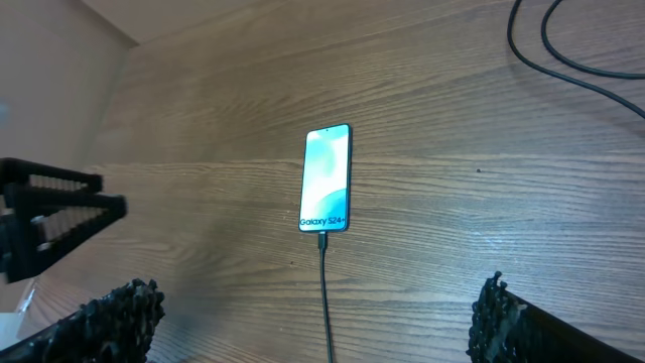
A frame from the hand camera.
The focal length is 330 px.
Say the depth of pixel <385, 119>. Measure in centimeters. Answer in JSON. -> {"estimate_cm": 46.3}
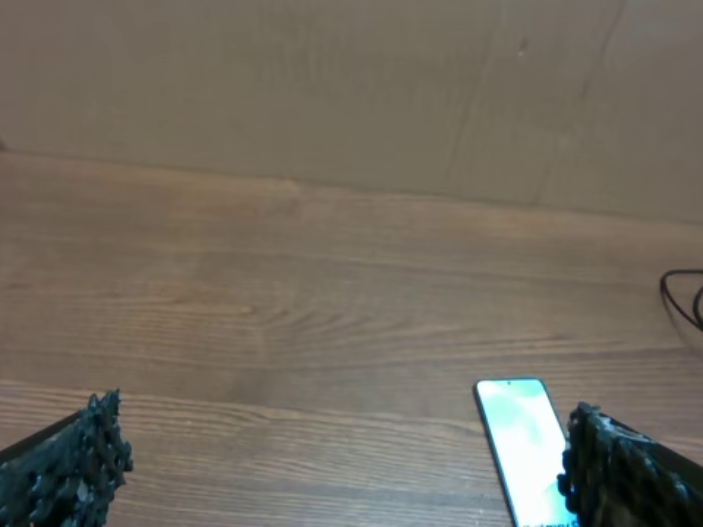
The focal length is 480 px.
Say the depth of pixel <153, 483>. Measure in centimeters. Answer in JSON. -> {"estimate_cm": 40.0}
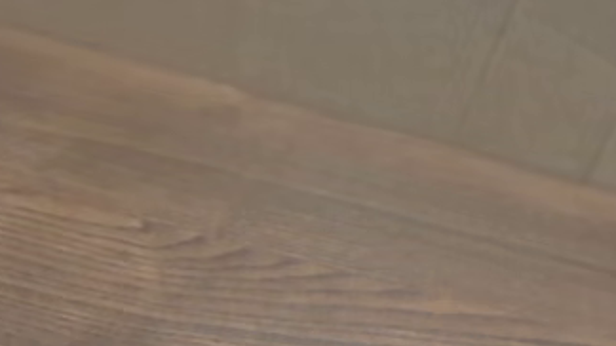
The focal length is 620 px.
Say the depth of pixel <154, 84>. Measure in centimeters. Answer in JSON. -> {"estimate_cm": 57.7}
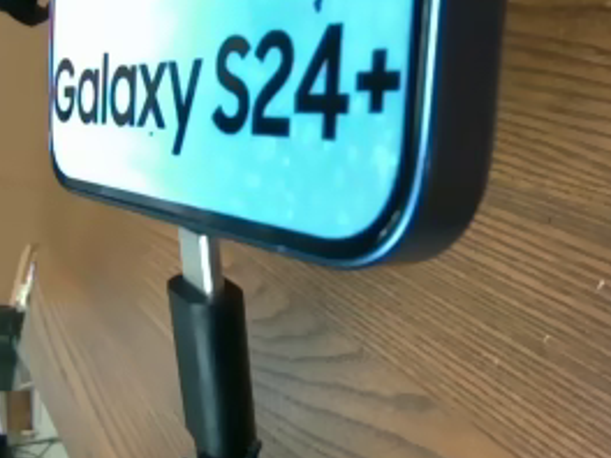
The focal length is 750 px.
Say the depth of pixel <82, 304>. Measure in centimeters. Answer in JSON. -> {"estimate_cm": 71.0}
